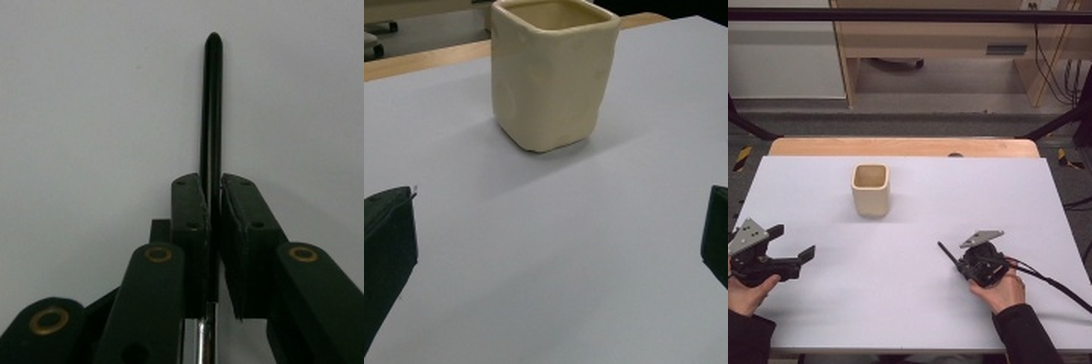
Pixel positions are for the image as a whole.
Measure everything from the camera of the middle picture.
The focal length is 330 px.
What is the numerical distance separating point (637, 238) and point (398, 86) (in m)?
0.294

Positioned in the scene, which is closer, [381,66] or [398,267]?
[398,267]

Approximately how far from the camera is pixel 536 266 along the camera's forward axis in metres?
0.210

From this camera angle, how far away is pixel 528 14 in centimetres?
27.4

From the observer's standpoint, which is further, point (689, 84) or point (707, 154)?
point (689, 84)

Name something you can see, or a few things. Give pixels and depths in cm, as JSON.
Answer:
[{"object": "cup", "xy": [552, 71], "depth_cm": 23.2}]

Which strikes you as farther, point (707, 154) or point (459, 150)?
point (707, 154)

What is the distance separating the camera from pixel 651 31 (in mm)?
560

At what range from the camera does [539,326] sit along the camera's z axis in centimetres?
18.2

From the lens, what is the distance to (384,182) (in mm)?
247

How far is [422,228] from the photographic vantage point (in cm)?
22.1

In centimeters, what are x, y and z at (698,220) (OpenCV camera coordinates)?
(11.4, 2.9, 25.5)

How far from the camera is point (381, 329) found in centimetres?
17.0

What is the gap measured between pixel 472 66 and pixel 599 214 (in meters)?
0.265

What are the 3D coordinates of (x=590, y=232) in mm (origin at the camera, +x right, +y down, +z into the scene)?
(31, 36, 235)

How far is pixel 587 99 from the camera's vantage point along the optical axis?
10.60 inches

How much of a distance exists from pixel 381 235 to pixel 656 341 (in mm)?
167

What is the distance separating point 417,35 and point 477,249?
2.037 metres
